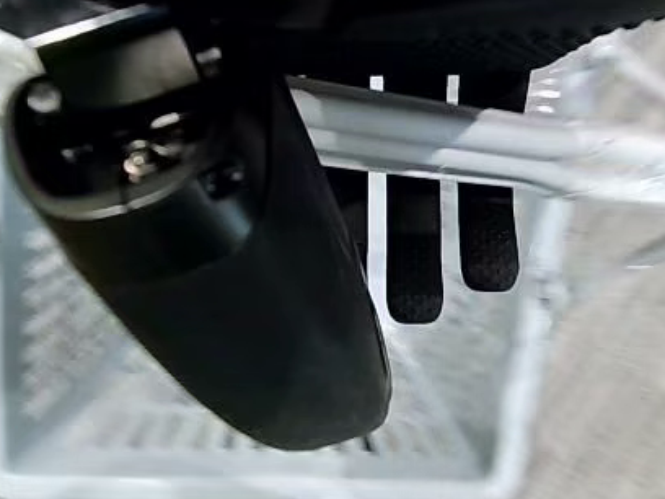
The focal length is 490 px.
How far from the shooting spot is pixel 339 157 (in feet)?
0.34

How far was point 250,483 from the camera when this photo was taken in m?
0.24

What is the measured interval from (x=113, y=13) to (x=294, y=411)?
2.52 inches

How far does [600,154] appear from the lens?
10.0 centimetres

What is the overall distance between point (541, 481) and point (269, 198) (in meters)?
0.63

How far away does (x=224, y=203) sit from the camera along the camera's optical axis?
0.189ft

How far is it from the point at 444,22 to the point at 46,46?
0.05 metres

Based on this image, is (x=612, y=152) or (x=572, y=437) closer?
(x=612, y=152)

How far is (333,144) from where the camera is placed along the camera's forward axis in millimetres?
103

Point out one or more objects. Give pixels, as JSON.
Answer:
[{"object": "basket handle", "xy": [543, 154]}]

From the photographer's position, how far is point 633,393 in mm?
581

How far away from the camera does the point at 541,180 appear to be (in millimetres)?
105

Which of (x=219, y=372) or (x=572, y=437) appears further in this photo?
(x=572, y=437)

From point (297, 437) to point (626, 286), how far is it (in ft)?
2.14

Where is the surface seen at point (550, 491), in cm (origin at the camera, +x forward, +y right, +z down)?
(56.1, 25.5, 28.2)

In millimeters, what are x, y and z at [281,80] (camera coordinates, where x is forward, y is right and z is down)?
(64, -6, -22)

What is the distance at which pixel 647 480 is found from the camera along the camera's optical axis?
55.7 cm
